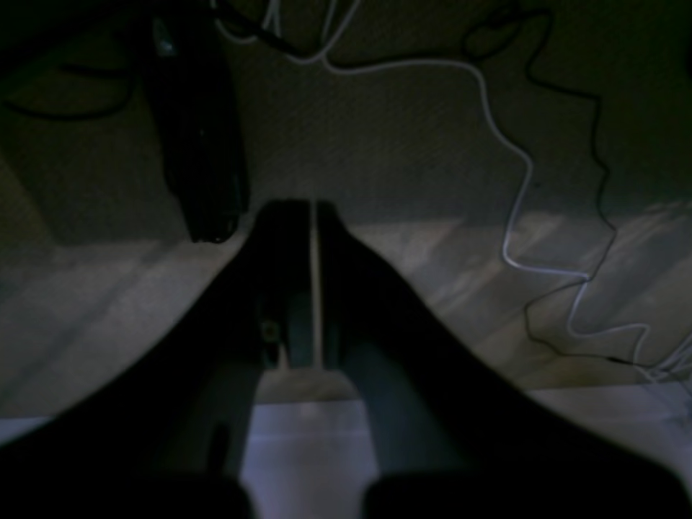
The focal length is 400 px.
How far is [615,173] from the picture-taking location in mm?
758

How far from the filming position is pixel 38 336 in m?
0.835

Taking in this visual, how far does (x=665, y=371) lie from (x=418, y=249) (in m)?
0.979

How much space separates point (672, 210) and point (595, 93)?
35.8 centimetres

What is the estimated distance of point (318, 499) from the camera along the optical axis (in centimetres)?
102.1

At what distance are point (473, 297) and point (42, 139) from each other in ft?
2.898

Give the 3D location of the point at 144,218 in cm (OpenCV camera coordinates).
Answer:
(-36.3, -7.4, 68.1)

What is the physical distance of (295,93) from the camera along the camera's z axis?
22.95 inches

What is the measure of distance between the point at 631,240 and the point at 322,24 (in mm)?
769

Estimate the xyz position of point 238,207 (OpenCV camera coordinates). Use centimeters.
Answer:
(-18.3, -8.7, 65.4)

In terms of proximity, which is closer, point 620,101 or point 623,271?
point 620,101

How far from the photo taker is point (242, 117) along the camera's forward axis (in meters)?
0.594

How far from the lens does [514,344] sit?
3.506 feet

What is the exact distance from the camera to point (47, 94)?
0.530 meters

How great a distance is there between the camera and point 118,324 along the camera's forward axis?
2.769 ft

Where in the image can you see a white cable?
(511,220)

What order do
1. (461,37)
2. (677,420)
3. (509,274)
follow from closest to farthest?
(461,37) < (509,274) < (677,420)

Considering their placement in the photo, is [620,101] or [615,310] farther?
[615,310]
